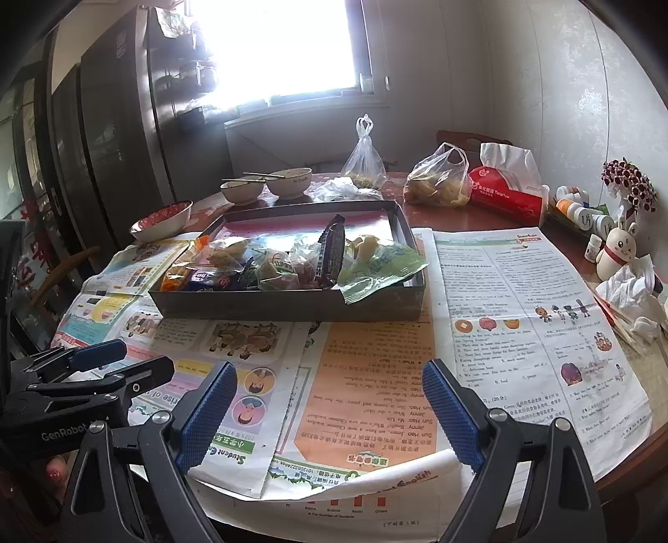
Query: i need the depth for point 287,300
a) 40.3 cm
b) 23.0 cm
c) 70.5 cm
Result: b
Query: As seen in the photo, which lies farther from the camera: point 163,258 or point 335,222?
a) point 335,222
b) point 163,258
Result: b
Query: Range to point 339,426?
a) 25.5 cm
b) 16.2 cm
Result: b
Query: Depth estimate for point 284,158, please.
a) 219.3 cm
b) 129.4 cm
c) 371.9 cm
d) 630.5 cm
Result: b
Query: Check whether the distance from the camera to point 461,359 exceeds 10 cm.
a) No
b) Yes
Result: b
